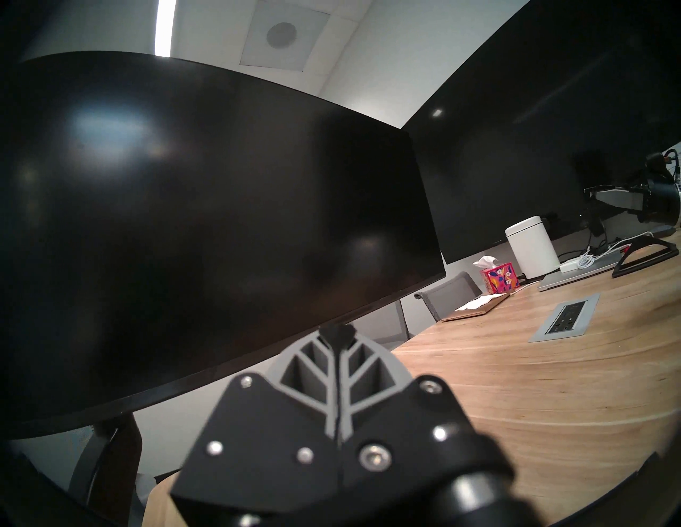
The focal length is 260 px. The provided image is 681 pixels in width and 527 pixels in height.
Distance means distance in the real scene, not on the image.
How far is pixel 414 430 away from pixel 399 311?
4.932ft

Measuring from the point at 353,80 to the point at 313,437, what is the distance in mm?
2623

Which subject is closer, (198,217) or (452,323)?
(198,217)

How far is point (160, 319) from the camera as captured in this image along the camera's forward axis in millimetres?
211

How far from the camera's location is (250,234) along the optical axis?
0.289 metres

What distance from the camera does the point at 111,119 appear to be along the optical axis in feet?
0.657

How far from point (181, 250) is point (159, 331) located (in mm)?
77

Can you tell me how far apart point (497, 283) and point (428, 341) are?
21.80 inches

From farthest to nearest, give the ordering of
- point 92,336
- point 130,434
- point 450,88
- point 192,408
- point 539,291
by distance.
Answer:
point 192,408 → point 450,88 → point 539,291 → point 130,434 → point 92,336

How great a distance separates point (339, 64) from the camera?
7.282 feet

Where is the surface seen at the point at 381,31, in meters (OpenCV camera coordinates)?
(0.323, -1.786, 1.743)

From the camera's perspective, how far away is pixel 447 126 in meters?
1.400

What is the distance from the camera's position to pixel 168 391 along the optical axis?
0.660 ft

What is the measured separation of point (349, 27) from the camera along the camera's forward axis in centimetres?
190.2

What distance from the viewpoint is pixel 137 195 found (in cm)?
21.3

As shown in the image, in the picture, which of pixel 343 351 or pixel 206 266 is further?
pixel 206 266

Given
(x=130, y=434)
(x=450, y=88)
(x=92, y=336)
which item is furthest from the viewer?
(x=450, y=88)

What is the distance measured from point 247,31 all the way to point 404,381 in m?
2.465

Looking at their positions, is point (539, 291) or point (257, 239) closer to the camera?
point (257, 239)

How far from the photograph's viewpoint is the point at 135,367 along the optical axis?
7.33 inches

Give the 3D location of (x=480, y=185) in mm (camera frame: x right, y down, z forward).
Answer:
(763, -412, 1330)

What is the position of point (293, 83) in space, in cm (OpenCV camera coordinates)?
(-43.7, -171.2, 231.3)

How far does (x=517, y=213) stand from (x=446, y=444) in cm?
146.5
